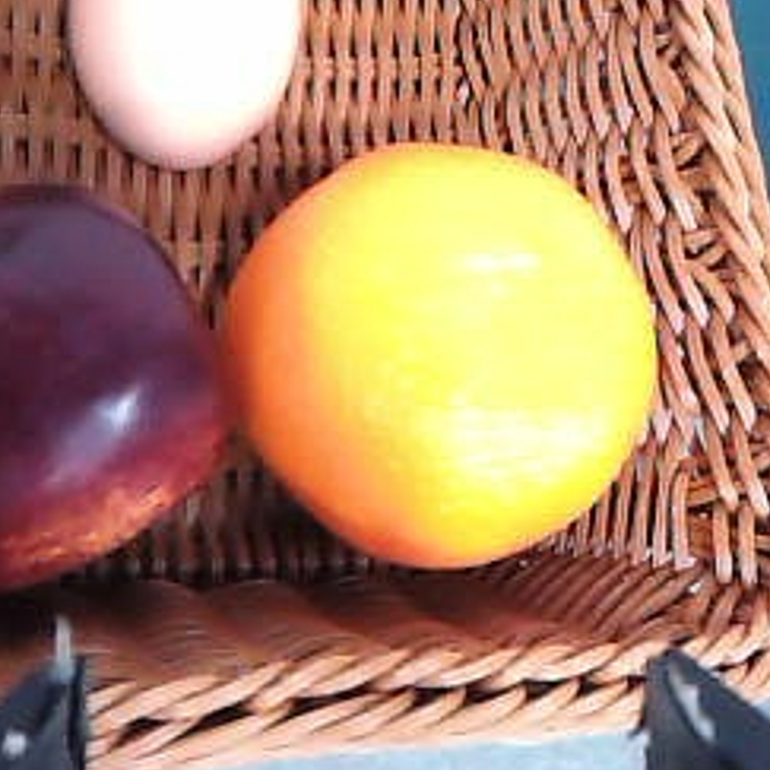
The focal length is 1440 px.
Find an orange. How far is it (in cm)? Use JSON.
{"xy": [442, 321], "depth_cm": 23.8}
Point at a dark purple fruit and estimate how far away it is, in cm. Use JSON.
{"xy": [11, 400], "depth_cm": 20.8}
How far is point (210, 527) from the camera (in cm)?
27.4
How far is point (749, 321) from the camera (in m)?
0.272
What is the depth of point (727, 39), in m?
0.289
